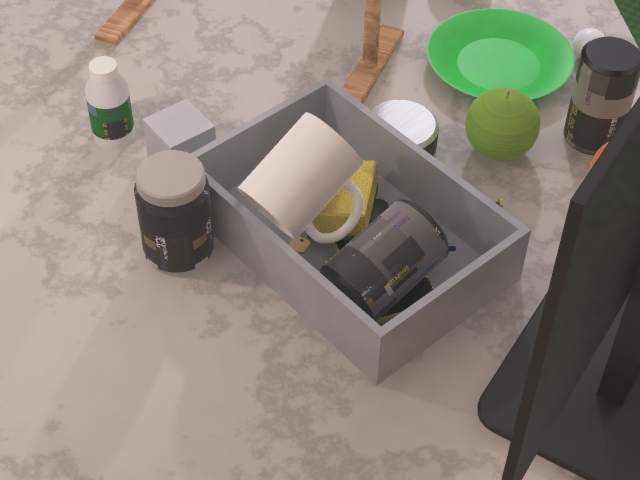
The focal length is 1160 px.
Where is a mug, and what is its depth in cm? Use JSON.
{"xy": [305, 179], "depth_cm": 110.5}
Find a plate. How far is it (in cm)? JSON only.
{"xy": [500, 52], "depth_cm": 141.8}
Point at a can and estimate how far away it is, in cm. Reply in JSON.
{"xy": [601, 92], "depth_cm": 123.2}
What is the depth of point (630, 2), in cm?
295.2
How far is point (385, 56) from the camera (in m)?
1.398
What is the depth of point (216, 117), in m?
1.339
